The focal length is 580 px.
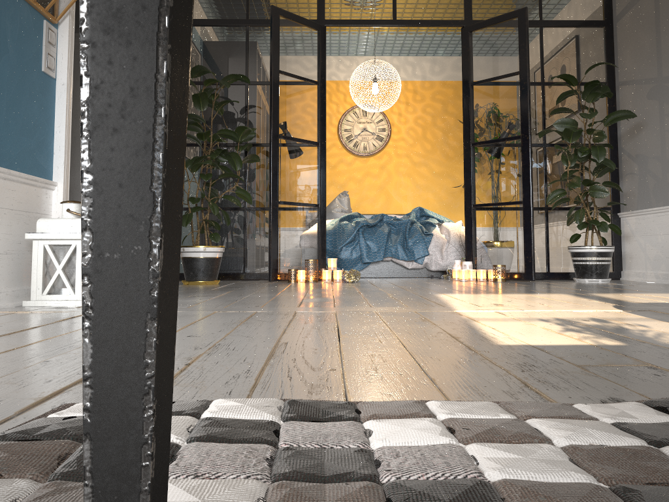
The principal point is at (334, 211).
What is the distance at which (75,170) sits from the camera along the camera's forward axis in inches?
213

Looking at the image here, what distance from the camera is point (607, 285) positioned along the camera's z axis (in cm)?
422

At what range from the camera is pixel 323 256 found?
5.12 meters

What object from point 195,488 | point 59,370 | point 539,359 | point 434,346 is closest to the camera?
point 195,488

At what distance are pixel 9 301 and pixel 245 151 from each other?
2.91 metres

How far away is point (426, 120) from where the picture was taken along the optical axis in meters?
7.96

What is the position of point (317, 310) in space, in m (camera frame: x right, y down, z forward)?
(-0.07, 0.40, 2.36)

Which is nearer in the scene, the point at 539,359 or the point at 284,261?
the point at 539,359

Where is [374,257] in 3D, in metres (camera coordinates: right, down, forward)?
(0.38, 0.43, 5.49)

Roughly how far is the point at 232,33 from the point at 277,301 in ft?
10.8

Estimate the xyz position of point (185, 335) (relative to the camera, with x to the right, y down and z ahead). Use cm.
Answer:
(-42, 35, 162)

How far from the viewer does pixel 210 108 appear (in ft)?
17.2

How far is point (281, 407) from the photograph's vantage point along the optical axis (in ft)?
2.55

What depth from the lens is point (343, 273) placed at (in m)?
4.84

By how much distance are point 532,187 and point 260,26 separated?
281cm

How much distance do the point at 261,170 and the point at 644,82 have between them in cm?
334

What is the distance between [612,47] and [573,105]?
66 cm

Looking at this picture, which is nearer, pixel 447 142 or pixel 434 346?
pixel 434 346

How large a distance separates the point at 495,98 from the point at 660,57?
1.29m

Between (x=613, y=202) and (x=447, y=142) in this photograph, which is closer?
(x=613, y=202)

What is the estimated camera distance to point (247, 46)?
5.29m

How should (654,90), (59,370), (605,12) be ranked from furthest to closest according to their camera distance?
1. (605,12)
2. (654,90)
3. (59,370)

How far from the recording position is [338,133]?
26.0ft
